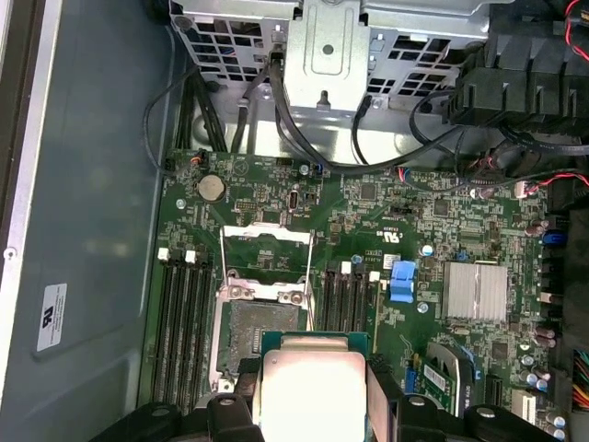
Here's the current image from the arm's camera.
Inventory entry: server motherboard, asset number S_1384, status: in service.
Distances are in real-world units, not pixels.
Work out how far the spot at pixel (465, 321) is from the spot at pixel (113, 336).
Estimated: 0.252 meters.

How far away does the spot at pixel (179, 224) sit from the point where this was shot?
The camera is 0.286 meters from the spot at pixel (179, 224).

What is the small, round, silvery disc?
A coin cell battery

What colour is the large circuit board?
The large circuit board is green.

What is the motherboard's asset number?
The motherboard's asset number is S_1384.

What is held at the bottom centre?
A computer processor (CPU)

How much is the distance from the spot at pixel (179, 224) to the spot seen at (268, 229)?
About 0.088 meters.

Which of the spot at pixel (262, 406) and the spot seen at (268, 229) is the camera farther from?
The spot seen at (268, 229) lies farther out.

